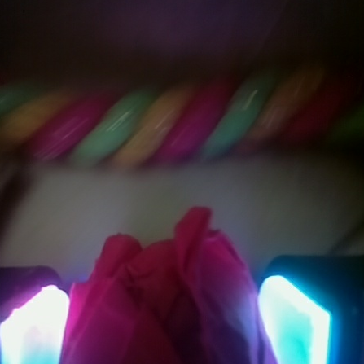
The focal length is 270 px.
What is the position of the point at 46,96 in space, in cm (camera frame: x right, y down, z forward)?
(-4.0, -2.6, 7.5)

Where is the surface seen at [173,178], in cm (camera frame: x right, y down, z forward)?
(-0.3, -0.1, 8.7)

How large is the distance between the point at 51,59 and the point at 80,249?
0.060 metres

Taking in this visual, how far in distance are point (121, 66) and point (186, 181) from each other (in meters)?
0.040

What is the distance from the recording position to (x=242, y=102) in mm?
82

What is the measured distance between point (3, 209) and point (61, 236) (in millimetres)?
22

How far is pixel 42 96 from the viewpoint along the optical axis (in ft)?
0.247

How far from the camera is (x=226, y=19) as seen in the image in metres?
0.072

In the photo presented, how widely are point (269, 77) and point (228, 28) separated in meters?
0.018

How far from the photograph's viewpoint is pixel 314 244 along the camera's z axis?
0.089 metres

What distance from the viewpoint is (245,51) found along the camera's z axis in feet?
0.251

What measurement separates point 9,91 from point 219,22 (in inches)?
2.48

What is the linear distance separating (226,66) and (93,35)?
3.8cm

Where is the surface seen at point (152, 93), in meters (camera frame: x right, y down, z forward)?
(-0.009, -0.026, 0.081)

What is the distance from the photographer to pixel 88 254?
0.085m

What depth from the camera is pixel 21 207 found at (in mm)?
82

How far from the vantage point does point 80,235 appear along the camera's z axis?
0.084 metres

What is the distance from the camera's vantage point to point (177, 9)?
0.069m
